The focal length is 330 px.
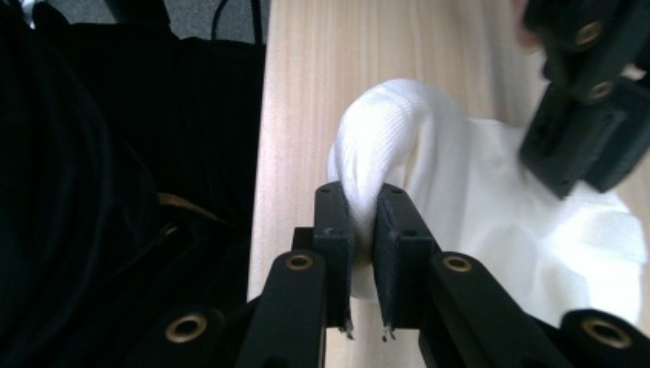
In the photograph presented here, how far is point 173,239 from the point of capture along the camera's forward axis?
0.864 ft

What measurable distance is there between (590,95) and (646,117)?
0.031 m

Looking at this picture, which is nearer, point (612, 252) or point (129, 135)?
point (612, 252)

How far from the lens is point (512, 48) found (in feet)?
0.590

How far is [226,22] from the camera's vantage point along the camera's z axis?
0.930 metres

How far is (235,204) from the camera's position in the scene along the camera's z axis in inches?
11.32

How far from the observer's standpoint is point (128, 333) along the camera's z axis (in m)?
0.222

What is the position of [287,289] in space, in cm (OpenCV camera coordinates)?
(-0.7, 1.9, 6.1)

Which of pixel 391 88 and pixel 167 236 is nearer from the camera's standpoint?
pixel 391 88

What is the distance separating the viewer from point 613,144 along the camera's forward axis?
4.77 inches

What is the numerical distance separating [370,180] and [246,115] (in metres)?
0.209

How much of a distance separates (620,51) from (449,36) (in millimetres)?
106

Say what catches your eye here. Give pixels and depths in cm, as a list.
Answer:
- white sock (474, 207): 14.4 cm

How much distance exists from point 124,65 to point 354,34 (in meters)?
0.190

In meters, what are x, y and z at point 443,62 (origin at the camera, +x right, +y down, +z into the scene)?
(0.064, -0.065, 0.178)

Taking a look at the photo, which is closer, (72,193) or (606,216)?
(606,216)

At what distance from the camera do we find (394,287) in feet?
0.241

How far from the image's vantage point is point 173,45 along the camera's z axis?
281 millimetres
